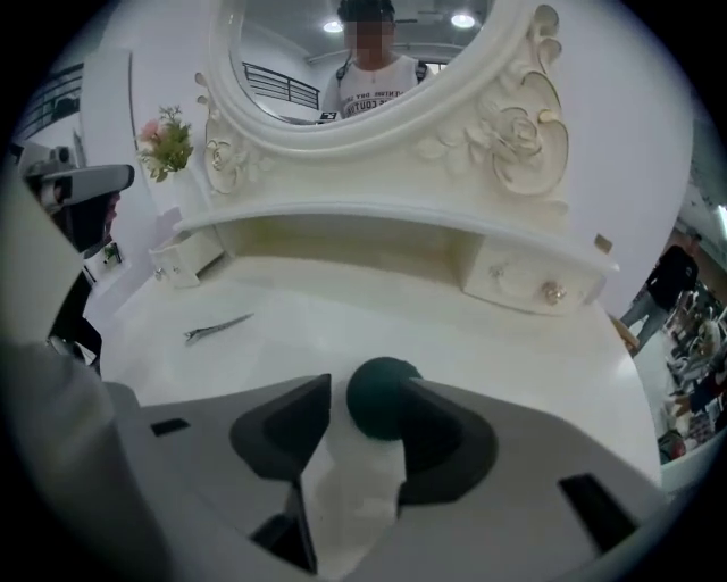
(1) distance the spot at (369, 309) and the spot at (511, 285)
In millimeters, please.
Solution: My estimate is 151 mm.
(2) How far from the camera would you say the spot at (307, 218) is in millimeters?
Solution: Roughly 284 mm from the viewpoint.
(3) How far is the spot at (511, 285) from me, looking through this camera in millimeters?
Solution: Somewhere near 146 mm.
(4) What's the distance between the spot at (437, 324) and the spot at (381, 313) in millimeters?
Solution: approx 55 mm
